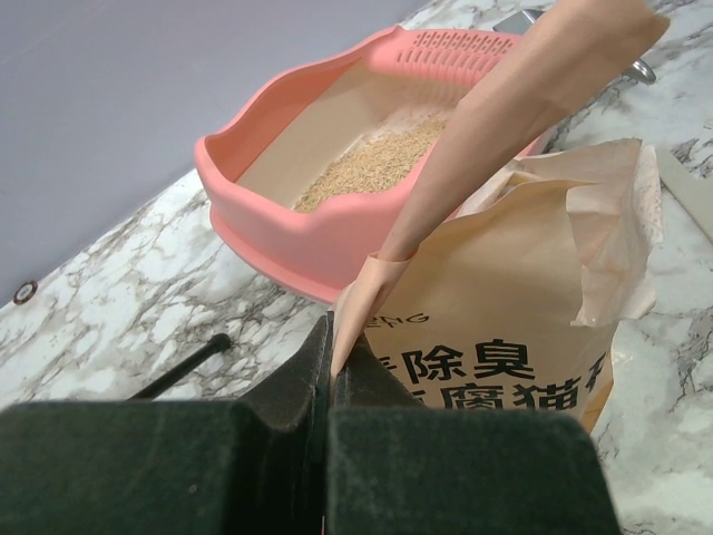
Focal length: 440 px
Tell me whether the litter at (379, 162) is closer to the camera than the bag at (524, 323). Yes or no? no
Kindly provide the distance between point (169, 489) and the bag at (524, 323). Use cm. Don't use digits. fourteen centimetres
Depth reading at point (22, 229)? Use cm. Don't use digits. sixty-two centimetres
